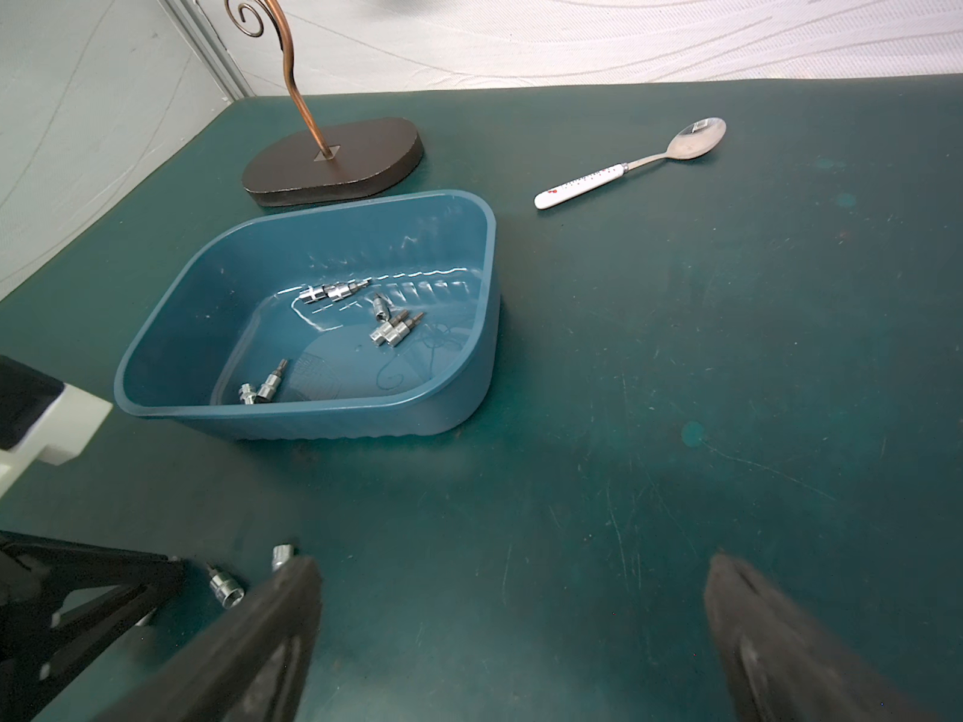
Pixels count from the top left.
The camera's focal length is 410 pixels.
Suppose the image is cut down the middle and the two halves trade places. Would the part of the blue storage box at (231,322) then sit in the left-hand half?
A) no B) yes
A)
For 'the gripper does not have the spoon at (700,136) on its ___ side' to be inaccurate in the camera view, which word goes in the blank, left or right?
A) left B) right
B)
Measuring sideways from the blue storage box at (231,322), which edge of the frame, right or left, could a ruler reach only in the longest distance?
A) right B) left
A)
